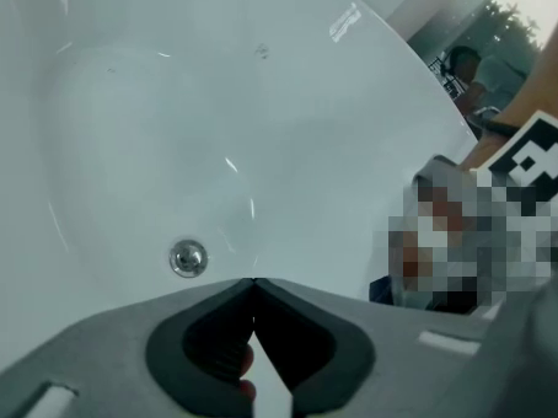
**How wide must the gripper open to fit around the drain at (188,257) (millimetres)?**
about 71 millimetres

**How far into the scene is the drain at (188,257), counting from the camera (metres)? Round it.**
about 0.32 metres

